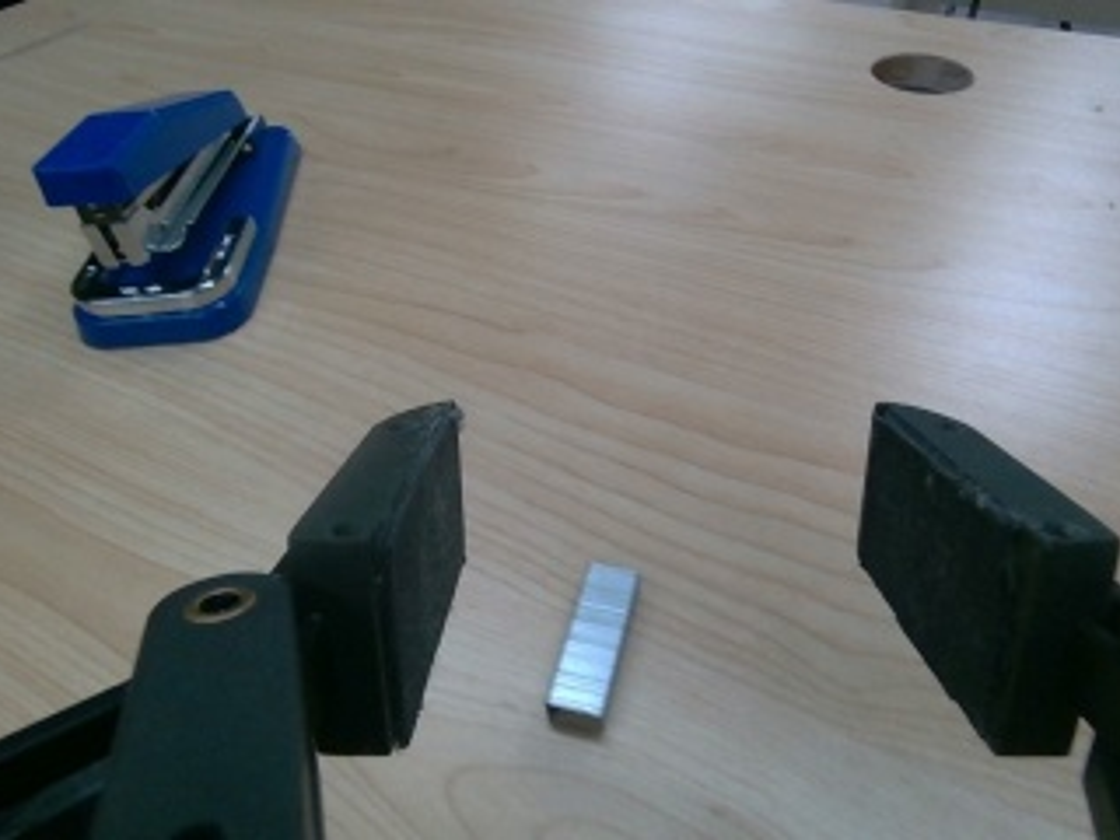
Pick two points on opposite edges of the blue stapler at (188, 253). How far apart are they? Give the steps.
True span ≈ 7.8 cm
Edges: (154, 103), (208, 339)
Span in the image = √((208 − 154)² + (339 − 103)²) = 242 px
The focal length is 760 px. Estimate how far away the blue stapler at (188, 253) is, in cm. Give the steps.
Depth = focal length × true span ÷ span in the image = 760 × 7.8 ÷ 242 = 24.5 cm
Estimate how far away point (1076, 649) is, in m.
0.070
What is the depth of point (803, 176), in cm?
31.7
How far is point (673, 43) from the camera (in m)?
0.417
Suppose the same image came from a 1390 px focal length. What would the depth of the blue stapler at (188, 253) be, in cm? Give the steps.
Depth = focal length × true span ÷ span in the image = 1390 × 7.8 ÷ 242 = 44.8 cm
